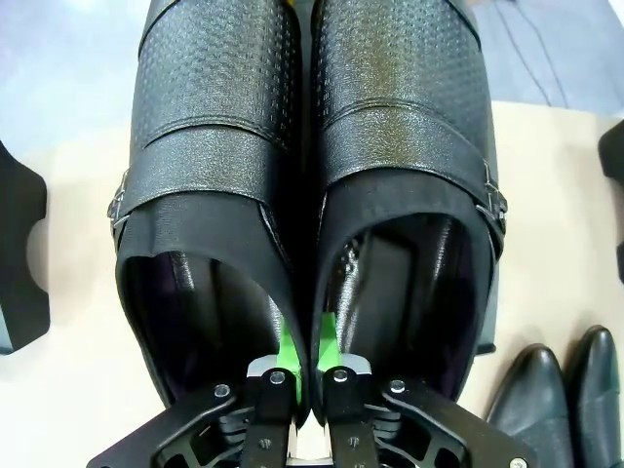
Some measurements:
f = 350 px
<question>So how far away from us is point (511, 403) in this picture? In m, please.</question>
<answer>From where the picture was taken, point (511, 403) is about 0.241 metres away.</answer>
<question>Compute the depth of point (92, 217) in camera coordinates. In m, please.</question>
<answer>Point (92, 217) has a depth from the camera of 0.302 metres.</answer>
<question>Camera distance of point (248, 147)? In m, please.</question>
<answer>Point (248, 147) sits 0.117 metres from the camera.</answer>
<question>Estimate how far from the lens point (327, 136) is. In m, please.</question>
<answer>From the lens, point (327, 136) is about 0.124 metres away.</answer>
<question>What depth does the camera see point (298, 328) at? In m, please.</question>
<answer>Seen from the camera, point (298, 328) lies at a depth of 0.122 metres.</answer>
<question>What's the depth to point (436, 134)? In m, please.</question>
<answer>The camera depth at point (436, 134) is 0.112 metres.</answer>
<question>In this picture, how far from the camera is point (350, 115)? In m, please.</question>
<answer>Point (350, 115) sits 0.118 metres from the camera.</answer>
